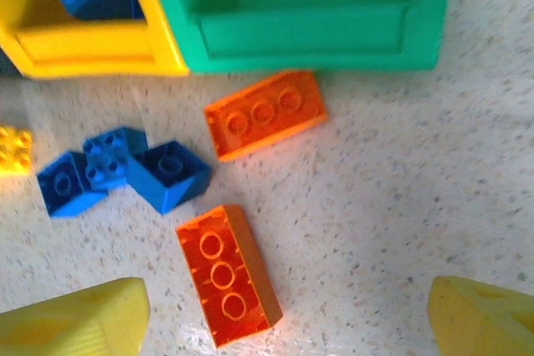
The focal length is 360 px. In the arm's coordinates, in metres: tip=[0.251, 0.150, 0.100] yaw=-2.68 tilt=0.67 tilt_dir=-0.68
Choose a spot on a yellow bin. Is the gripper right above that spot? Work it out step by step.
Yellow bin: at (49, 44)
Going straight down, the gripper lands at: (343, 255)
Gap right in the image ≈ -0.157 m
Gap up in the image ≈ 0.117 m
Image right, in the arm's axes = (cos(yaw), sin(yaw)) = (cos(-2.68), sin(-2.68)) = (-0.895, -0.445)
Image up, in the arm's axes = (-sin(yaw), cos(yaw)) = (0.445, -0.895)
Move = gap right · image right + gap up · image up = -0.157 · (-0.895, -0.445) + 0.117 · (0.445, -0.895) = (0.193, -0.035) m
Goal = tip + move = (0.251, 0.150) + (0.193, -0.035) = (0.444, 0.115) m
Length of the move = √(0.193² + (-0.035)²) = 0.196 m
Lined up (within 0.02 m)? 0.196 ≥ 0.02, so no
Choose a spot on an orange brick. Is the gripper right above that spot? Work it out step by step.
Orange brick: at (239, 304)
Going straight down, the gripper lands at: (343, 255)
Gap right in the image ≈ -0.048 m
Gap up in the image ≈ -0.023 m
Image right, in the arm's axes = (cos(yaw), sin(yaw)) = (cos(-2.68), sin(-2.68)) = (-0.895, -0.445)
Image up, in the arm's axes = (-sin(yaw), cos(yaw)) = (0.445, -0.895)
Move = gap right · image right + gap up · image up = -0.048 · (-0.895, -0.445) + (-0.023) · (0.445, -0.895) = (0.033, 0.042) m
Goal = tip + move = (0.251, 0.150) + (0.033, 0.042) = (0.284, 0.192) m
Length of the move = √(0.033² + 0.042²) = 0.053 m
Lined up (within 0.02 m)? 0.053 ≥ 0.02, so no
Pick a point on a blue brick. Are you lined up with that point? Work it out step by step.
Blue brick: at (167, 173)
Going straight down, the gripper lands at: (343, 255)
Gap right in the image ≈ -0.087 m
Gap up in the image ≈ 0.042 m
Image right, in the arm's axes = (cos(yaw), sin(yaw)) = (cos(-2.68), sin(-2.68)) = (-0.895, -0.445)
Image up, in the arm's axes = (-sin(yaw), cos(yaw)) = (0.445, -0.895)
Move = gap right · image right + gap up · image up = -0.087 · (-0.895, -0.445) + 0.042 · (0.445, -0.895) = (0.097, 0.001) m
Goal = tip + move = (0.251, 0.150) + (0.097, 0.001) = (0.348, 0.151) m
Length of the move = √(0.097² + 0.001²) = 0.097 m
Lined up (within 0.02 m)? 0.097 ≥ 0.02, so no
